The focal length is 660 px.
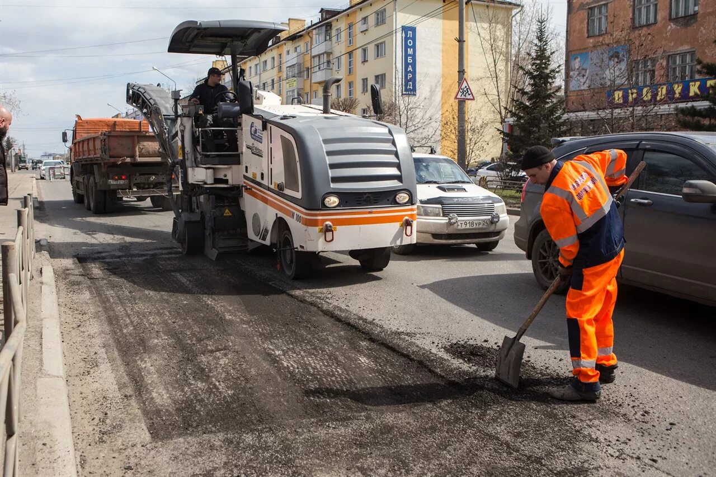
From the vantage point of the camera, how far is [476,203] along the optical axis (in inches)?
405

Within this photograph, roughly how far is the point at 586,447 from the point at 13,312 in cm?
317

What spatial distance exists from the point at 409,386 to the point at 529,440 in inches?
43.6

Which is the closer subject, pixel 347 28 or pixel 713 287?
pixel 713 287

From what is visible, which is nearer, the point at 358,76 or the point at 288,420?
the point at 288,420

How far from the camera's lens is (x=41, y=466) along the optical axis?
3.37 metres

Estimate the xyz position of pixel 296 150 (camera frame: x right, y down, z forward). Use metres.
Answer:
(-0.75, -1.07, 8.04)

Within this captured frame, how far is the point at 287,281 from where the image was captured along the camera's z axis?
28.2 feet

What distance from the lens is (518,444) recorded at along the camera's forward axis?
3852 millimetres

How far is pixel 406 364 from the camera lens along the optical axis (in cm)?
527

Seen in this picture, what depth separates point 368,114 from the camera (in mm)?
10750

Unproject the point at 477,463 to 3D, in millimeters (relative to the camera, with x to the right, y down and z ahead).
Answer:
(653, 1229, 3627)

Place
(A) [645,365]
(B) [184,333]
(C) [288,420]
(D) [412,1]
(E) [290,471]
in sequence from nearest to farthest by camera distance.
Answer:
(E) [290,471]
(C) [288,420]
(A) [645,365]
(B) [184,333]
(D) [412,1]

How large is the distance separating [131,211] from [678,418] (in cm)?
1661

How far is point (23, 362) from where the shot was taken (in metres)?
4.92

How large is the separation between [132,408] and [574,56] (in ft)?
113

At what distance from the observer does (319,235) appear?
25.8 ft

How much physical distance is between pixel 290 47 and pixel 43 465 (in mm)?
69716

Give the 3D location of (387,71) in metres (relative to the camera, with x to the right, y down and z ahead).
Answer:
(2.23, -12.70, 50.38)

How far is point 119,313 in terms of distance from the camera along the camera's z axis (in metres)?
6.96

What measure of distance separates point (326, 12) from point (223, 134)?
57.2m

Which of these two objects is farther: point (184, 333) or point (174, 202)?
point (174, 202)

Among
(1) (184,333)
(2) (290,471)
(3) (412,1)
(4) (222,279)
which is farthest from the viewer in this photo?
(3) (412,1)
